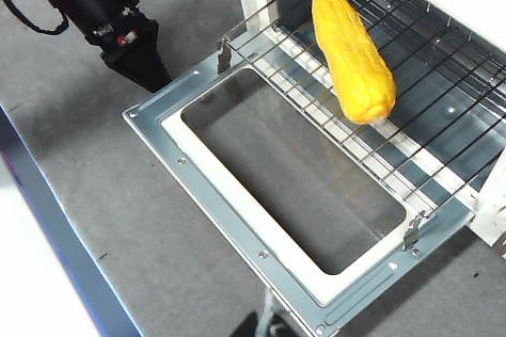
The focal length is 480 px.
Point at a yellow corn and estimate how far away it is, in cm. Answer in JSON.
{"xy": [360, 73], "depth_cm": 36.6}
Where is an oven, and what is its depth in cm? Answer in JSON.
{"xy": [332, 205], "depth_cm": 44.4}
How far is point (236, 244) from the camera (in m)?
0.394
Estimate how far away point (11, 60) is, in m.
0.557
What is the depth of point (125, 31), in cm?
43.4
